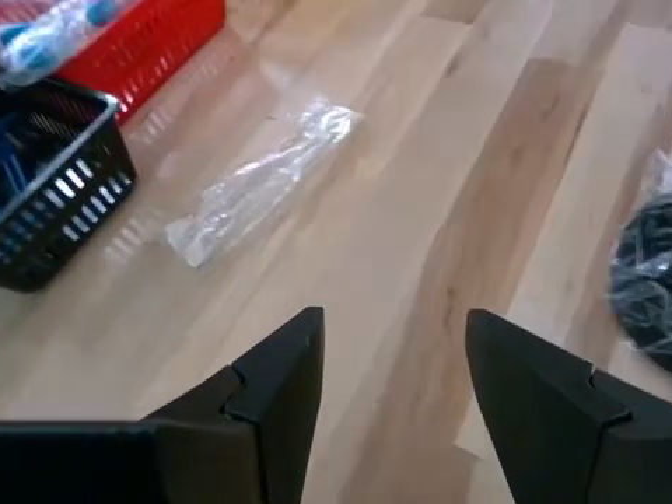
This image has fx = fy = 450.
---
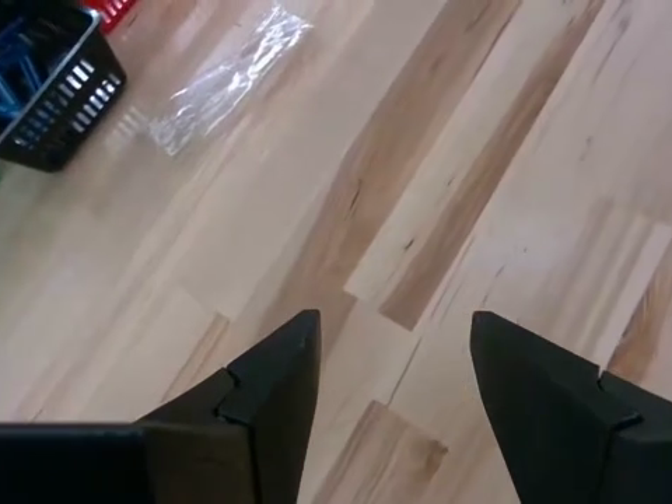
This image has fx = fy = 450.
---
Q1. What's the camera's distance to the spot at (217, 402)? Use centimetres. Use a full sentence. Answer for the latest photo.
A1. The depth of the spot at (217, 402) is 6.3cm.

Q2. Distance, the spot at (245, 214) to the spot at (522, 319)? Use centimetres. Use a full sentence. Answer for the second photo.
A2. The spot at (245, 214) and the spot at (522, 319) sit about 16.9cm from each other.

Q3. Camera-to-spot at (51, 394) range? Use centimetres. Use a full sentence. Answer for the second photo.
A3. The z-distance from the camera to the spot at (51, 394) is 27.4cm.

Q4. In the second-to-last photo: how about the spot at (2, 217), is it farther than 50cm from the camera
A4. no

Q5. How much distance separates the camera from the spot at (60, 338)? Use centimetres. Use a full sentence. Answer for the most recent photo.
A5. The camera depth at the spot at (60, 338) is 28.4cm.

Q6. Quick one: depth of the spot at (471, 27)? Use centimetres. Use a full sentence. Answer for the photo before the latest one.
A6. Looking through the camera, the spot at (471, 27) is about 30.0cm away.

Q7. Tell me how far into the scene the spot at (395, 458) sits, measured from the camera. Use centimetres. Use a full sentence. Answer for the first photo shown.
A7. From where the picture was taken, the spot at (395, 458) is about 17.6cm away.

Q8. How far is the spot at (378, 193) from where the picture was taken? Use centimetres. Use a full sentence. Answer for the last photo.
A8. Measured from the camera, the spot at (378, 193) is 26.5cm away.

